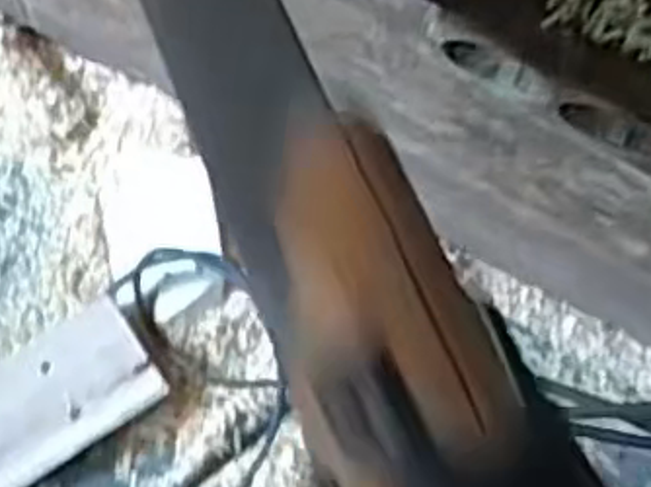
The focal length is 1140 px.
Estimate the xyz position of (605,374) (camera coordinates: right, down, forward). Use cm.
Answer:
(25.8, 12.2, 108.8)

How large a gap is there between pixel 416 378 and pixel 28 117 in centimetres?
84.7

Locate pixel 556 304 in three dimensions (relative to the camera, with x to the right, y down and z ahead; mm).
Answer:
(216, 57, 1095)

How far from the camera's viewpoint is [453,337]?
0.21 m

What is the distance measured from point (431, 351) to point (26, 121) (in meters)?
0.85

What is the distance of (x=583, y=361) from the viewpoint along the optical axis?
1.09 metres

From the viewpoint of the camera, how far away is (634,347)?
1.09m

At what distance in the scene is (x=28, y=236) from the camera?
100.6cm

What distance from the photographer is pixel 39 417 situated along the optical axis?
960 mm

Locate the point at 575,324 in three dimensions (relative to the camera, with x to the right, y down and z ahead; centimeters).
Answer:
(23.2, 7.5, 108.9)

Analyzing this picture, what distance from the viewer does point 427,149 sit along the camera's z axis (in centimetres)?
75.5

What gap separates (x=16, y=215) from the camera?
100.5cm

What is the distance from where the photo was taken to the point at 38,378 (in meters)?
0.97

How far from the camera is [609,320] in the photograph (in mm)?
1102
